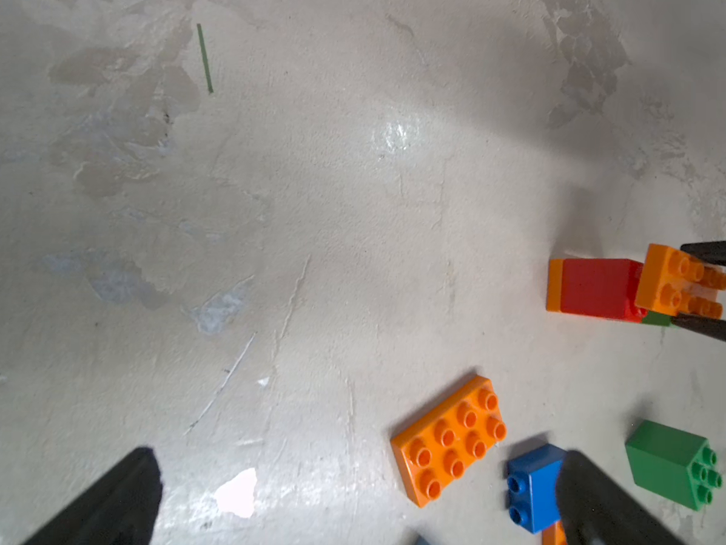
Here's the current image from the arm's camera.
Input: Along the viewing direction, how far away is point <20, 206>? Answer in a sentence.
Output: It's roughly 135 millimeters from the lens.
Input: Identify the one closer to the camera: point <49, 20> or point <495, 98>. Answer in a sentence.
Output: Point <49, 20> is nearer.
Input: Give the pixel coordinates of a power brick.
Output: There isn't a power brick in this view.
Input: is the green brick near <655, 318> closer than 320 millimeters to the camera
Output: Yes.
